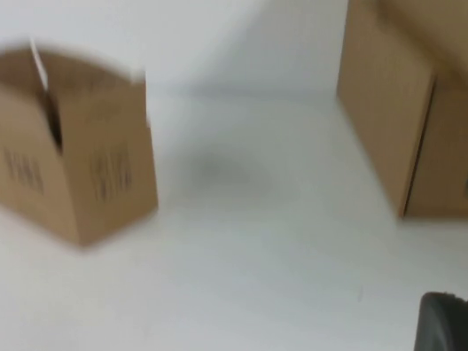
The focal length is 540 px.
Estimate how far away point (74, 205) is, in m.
0.398
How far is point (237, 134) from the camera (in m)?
0.648
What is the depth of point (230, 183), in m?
0.540
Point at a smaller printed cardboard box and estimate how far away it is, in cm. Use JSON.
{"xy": [74, 151], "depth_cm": 37.9}
